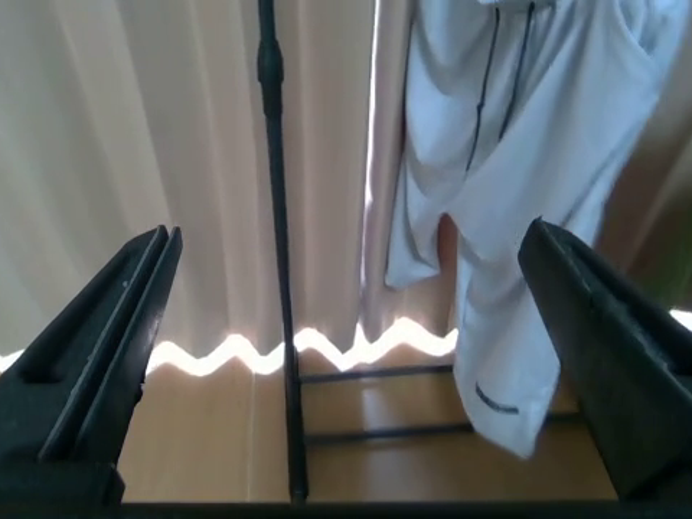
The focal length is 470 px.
Can you tell how far the spot at x=428, y=131 is from the camera?
783 mm
farther from camera: the spot at x=460, y=408 or the spot at x=391, y=82?
the spot at x=460, y=408
Give me the range from the camera to the spot at x=206, y=170.
909 mm
